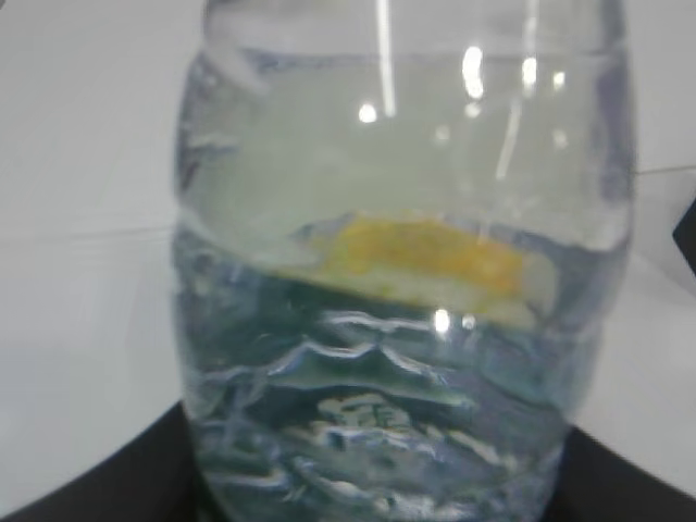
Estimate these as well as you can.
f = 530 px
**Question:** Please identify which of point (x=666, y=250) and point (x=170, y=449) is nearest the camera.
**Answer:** Point (x=170, y=449).

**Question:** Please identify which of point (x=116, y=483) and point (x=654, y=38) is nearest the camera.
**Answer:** Point (x=116, y=483).

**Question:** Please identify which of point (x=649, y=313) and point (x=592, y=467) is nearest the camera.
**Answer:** Point (x=592, y=467).

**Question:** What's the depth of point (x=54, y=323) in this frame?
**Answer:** 384 mm.

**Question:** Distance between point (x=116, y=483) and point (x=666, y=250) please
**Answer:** 410 mm.

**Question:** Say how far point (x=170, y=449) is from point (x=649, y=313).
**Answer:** 359 mm.

